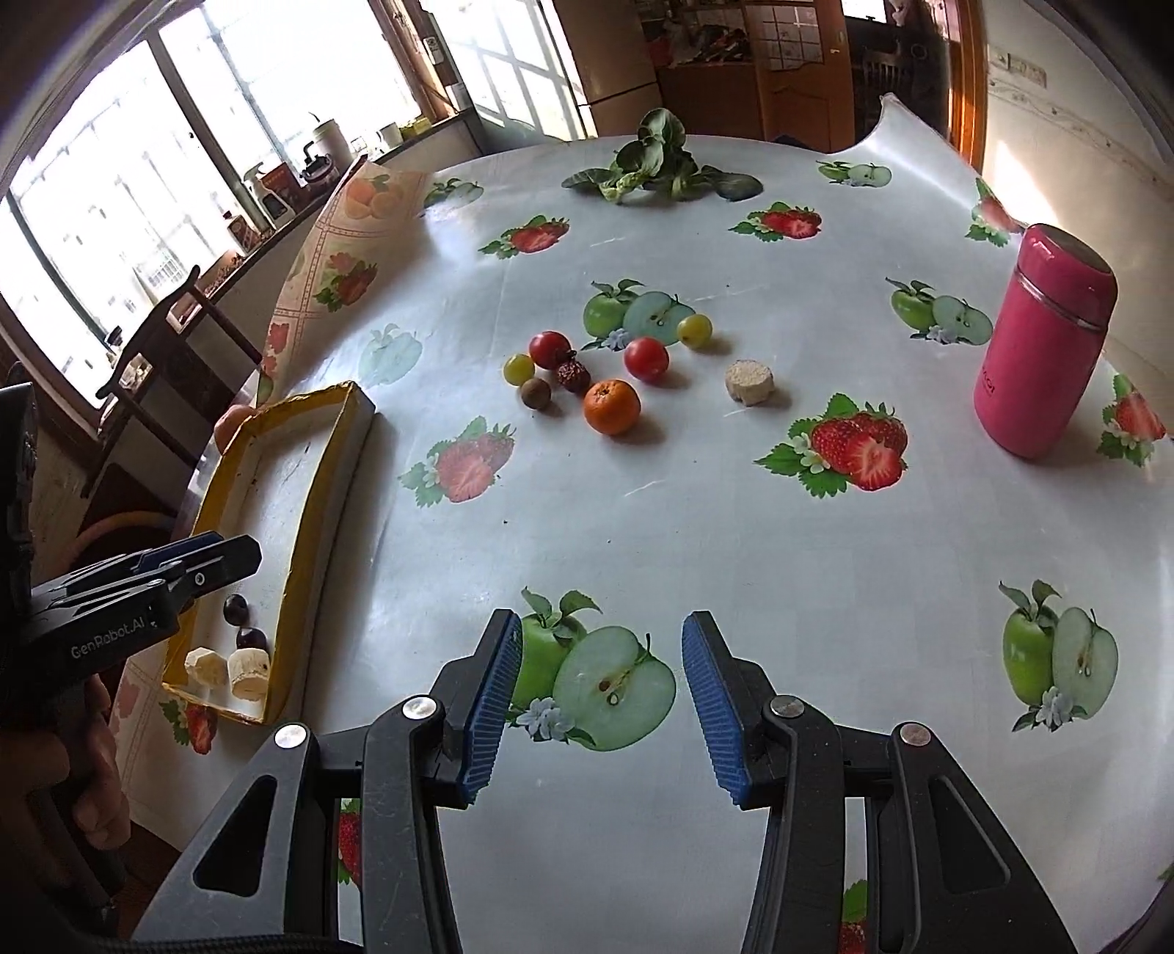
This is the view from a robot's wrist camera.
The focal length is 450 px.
Operator: If a vertical line is drawn on the image halfway between the pale round slice near <246, 664> and the orange near <613, 402>, is the pale round slice near <246, 664> to its left or right?
Robot: Left.
Operator: If the arm must stay on the far side of the orange near <613, 402> from the pale round slice near <246, 664>, which side of the orange near <613, 402> should it be on, right or left?
Robot: Right.
Operator: Scanning this photo from top to bottom, which of the pale round slice near <246, 664> or the orange near <613, 402> do you reach last?
Robot: The pale round slice.
Operator: Scanning the photo from top to bottom, which of the orange near <613, 402> or the pale round slice near <246, 664> would you reach first?
Robot: The orange.
